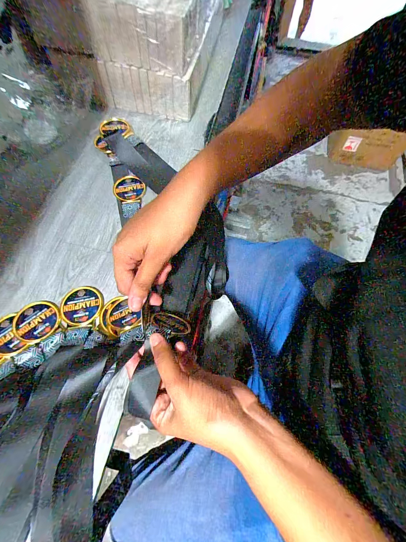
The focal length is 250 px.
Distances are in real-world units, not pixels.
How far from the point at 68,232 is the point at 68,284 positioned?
0.081 meters

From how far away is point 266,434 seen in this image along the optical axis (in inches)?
7.46

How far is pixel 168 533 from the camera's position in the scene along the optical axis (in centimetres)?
35.1

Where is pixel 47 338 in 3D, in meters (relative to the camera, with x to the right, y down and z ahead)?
(-0.175, 0.076, 0.276)

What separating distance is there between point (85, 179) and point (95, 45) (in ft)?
0.676

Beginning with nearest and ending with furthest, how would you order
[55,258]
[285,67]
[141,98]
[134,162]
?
1. [55,258]
2. [134,162]
3. [141,98]
4. [285,67]

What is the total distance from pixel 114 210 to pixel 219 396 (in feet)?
0.949

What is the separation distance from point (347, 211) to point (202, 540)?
1.421m

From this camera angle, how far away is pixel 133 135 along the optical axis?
1.353ft

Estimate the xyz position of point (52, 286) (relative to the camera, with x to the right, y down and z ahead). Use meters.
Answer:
(-0.190, 0.020, 0.309)

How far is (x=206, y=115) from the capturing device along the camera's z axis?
0.466m

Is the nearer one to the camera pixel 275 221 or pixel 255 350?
pixel 255 350

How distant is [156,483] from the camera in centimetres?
38.2

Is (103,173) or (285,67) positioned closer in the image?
(103,173)

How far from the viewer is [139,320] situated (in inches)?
10.47

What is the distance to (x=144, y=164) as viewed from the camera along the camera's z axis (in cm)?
38.6

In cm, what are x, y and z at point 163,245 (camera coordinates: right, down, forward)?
(-3.7, -2.4, 22.8)

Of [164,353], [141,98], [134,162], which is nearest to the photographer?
[164,353]

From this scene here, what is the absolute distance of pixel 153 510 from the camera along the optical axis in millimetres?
366

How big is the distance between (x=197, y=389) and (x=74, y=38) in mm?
526

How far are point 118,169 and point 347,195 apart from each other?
1368 millimetres

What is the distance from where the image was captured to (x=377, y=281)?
280 millimetres

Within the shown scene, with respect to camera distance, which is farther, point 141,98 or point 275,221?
point 275,221
